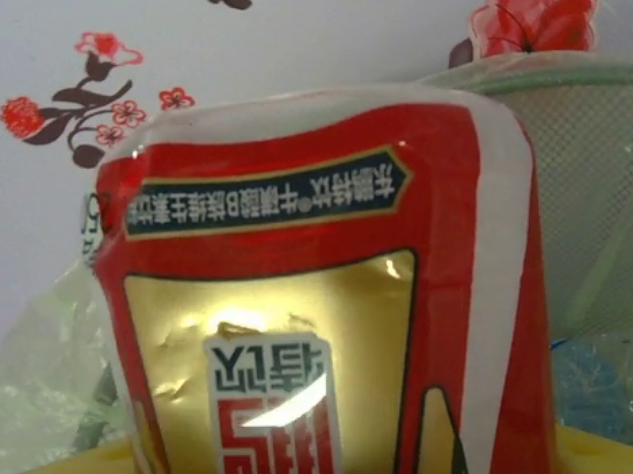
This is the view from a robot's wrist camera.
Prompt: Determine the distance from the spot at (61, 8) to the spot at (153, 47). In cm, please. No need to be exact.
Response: approximately 5 cm

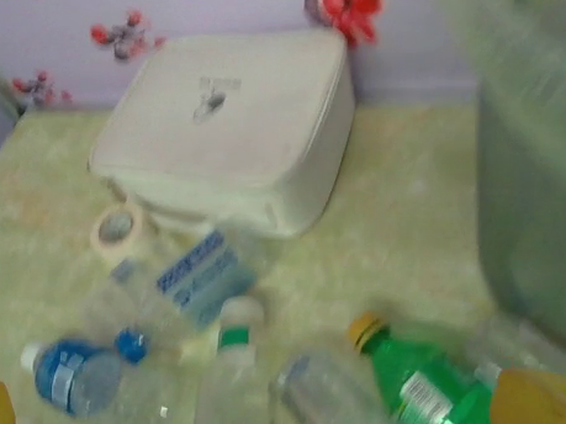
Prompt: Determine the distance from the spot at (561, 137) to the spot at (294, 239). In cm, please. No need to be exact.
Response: approximately 33 cm

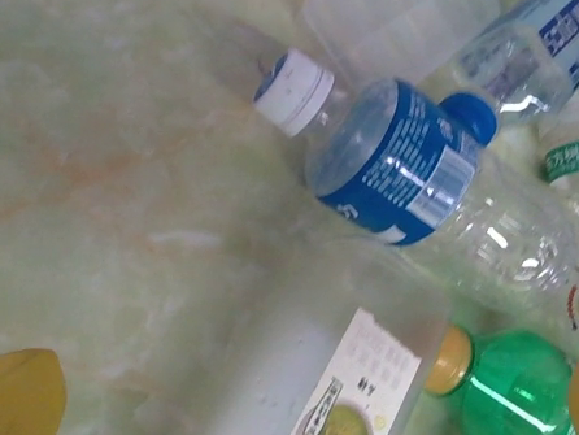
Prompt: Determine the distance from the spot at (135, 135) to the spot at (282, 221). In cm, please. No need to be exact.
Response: approximately 7 cm

